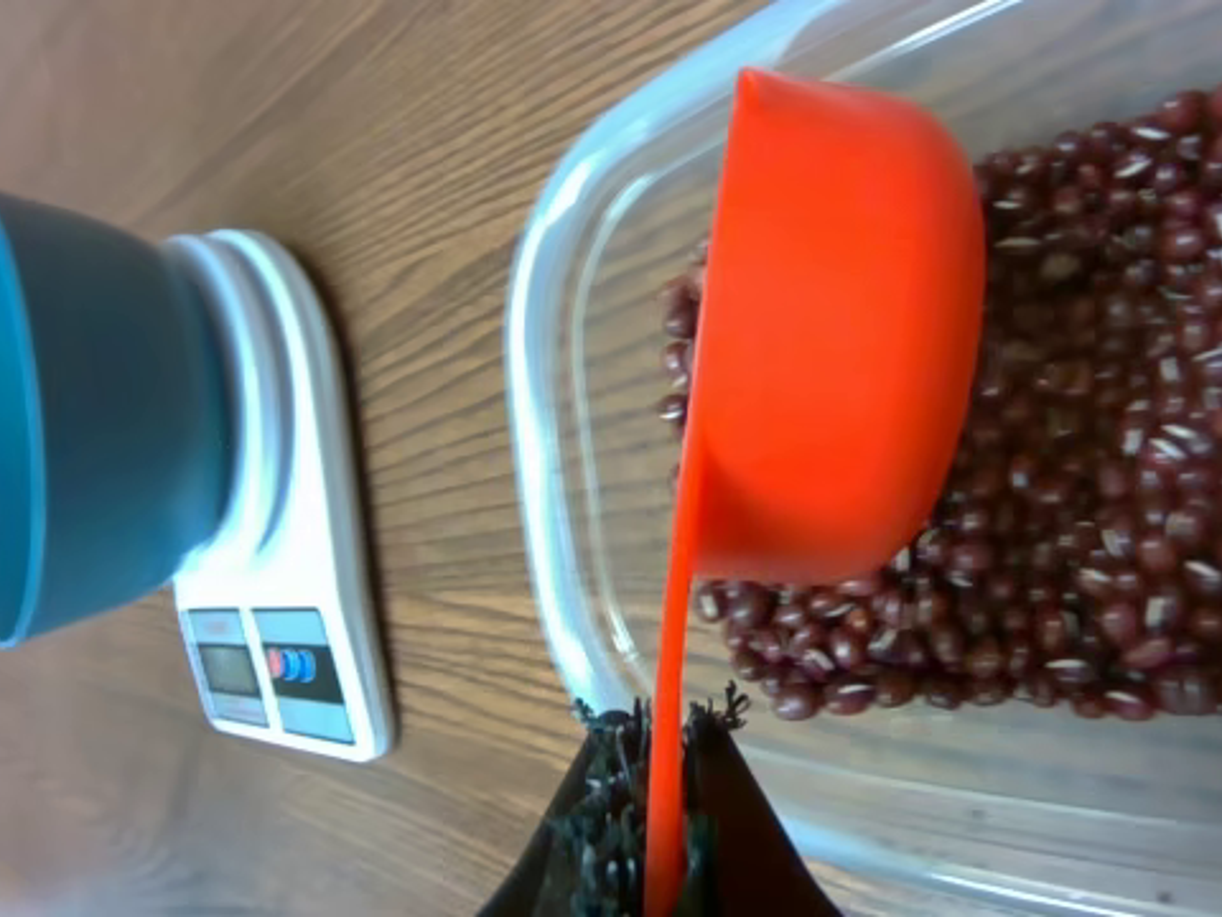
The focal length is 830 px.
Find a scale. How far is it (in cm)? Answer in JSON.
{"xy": [271, 587], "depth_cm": 33.0}
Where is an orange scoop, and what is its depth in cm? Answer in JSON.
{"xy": [843, 281], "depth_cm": 9.6}
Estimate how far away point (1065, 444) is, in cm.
13.2
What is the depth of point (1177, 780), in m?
0.150
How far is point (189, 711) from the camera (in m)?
0.459
